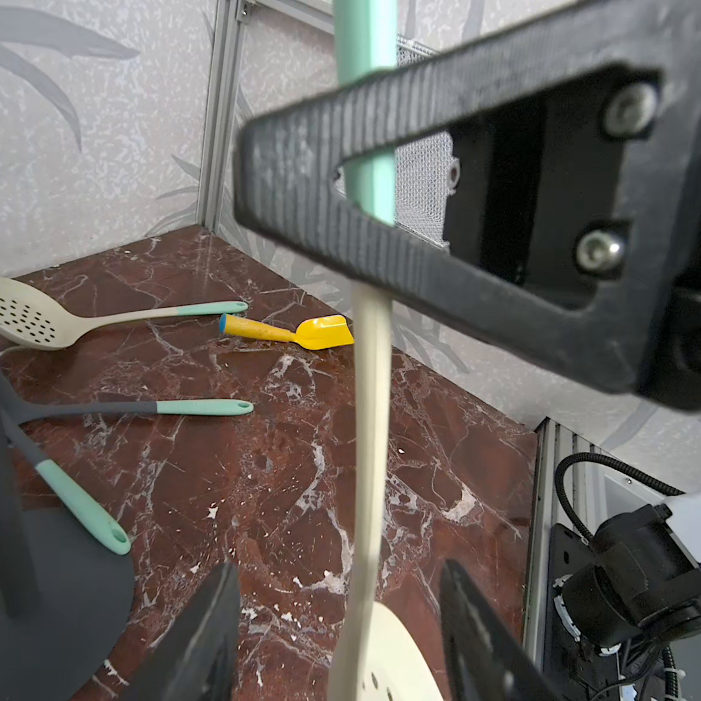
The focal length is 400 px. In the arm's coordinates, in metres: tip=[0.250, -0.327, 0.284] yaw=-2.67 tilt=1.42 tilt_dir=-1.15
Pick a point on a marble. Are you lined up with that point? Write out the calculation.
Marble: pixel (216, 487)
Spot straight below the gripper: below the image
Gap right in the image ~ -0.047 m
Gap up in the image ~ 0.205 m
Image right, in the arm's axes = (cos(yaw), sin(yaw)) = (cos(-2.67), sin(-2.67)) = (-0.891, -0.454)
Image up, in the arm's axes = (-sin(yaw), cos(yaw)) = (0.454, -0.891)
Move = gap right * image right + gap up * image up = -0.047 * (-0.891, -0.454) + 0.205 * (0.454, -0.891) = (0.135, -0.161) m
Goal = tip + move = (0.250, -0.327) + (0.135, -0.161) = (0.385, -0.488) m
Length of the move = sqrt(0.135**2 + (-0.161)**2) = 0.210 m
Lined up (within 0.02 m)? 0.210 >= 0.02, so no
